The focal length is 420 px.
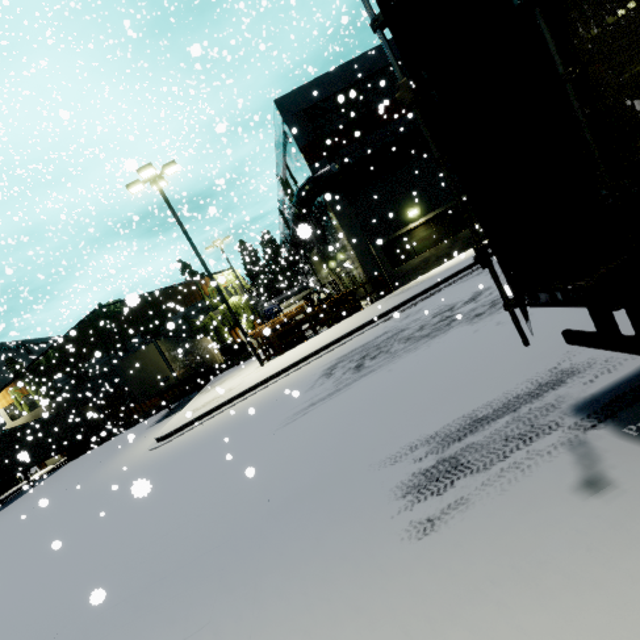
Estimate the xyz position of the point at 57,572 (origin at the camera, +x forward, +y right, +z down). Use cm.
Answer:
(735, -475, 458)

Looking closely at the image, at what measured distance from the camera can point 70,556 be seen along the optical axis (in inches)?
309

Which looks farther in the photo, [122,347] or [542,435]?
[122,347]

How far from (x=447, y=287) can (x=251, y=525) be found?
40.4ft

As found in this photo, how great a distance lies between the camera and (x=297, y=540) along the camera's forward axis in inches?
164

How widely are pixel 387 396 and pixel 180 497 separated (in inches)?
172

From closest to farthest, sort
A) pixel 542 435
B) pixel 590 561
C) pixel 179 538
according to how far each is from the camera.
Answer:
pixel 590 561, pixel 542 435, pixel 179 538

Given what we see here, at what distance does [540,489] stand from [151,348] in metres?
23.2

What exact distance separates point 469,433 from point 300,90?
21.3 meters

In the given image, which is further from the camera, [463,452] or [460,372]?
[460,372]

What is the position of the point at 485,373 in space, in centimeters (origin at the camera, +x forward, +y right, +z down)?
(583, 234, 78)

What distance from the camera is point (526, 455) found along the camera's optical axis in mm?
3569

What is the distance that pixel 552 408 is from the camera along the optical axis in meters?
4.09

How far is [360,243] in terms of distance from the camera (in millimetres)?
22041

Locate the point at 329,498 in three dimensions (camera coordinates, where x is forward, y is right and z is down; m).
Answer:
(4.67, 0.11, 2.06)

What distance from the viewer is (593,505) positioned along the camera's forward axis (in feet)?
8.79

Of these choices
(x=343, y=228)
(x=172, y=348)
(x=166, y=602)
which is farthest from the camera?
(x=172, y=348)

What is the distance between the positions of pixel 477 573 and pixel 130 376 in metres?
23.8

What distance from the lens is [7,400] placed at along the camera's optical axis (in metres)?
37.4

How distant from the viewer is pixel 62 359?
3761cm

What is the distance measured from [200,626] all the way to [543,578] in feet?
9.95

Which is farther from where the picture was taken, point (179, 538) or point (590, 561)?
point (179, 538)

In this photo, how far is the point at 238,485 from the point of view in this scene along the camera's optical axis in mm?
6728
